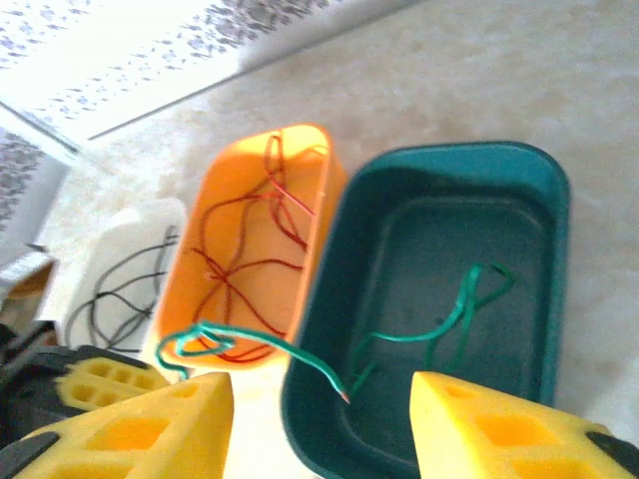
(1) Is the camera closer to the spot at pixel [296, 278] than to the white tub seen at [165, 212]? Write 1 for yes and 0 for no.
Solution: 1
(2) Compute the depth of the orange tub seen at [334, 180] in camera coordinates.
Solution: 35.6 cm
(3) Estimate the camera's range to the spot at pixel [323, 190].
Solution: 33.8 cm
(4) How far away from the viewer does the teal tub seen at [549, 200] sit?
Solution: 27.3 cm
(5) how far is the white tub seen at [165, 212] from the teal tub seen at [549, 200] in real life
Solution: 40.1 cm
